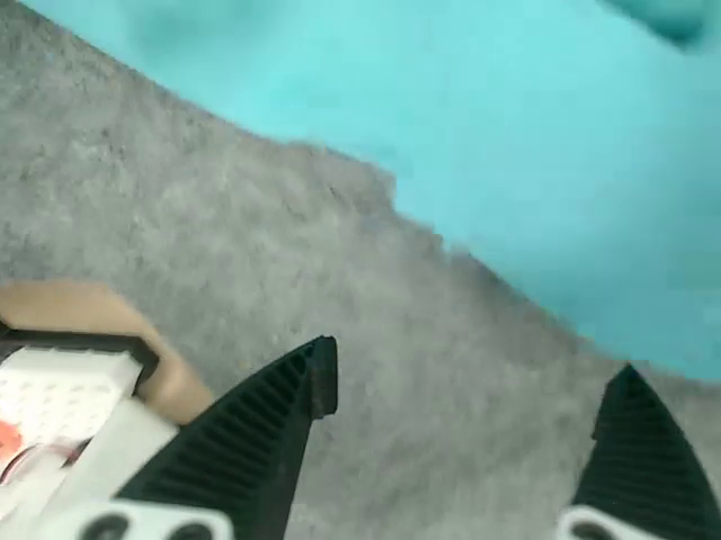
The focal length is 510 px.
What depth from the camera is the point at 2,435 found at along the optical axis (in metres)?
0.215

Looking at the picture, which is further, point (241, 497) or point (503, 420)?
point (503, 420)

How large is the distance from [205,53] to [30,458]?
0.587 ft

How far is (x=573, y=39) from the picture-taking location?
0.133 metres

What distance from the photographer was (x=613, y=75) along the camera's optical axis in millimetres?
134

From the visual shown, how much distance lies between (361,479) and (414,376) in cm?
5.9

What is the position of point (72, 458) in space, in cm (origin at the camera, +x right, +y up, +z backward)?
(-12.6, -7.9, -21.5)

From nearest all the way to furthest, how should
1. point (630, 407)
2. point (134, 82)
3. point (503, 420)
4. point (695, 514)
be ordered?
point (695, 514)
point (630, 407)
point (134, 82)
point (503, 420)

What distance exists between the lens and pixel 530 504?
228mm

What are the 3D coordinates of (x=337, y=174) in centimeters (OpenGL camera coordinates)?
(-1.1, 3.1, -16.2)

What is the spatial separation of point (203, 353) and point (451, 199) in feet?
0.385

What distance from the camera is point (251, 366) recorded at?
204mm

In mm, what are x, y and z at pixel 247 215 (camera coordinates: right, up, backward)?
(-42, 19, -173)

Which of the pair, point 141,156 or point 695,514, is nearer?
point 695,514

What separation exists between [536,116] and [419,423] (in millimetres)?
128

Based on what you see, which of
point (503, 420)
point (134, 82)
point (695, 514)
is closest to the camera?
point (695, 514)

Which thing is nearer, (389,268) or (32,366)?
(389,268)

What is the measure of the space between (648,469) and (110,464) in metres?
0.183

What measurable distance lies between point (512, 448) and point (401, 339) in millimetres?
71

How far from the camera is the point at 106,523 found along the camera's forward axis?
7.0 centimetres

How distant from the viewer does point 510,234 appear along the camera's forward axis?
158mm

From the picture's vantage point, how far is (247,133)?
0.522 feet

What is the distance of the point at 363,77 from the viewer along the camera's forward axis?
0.144 m
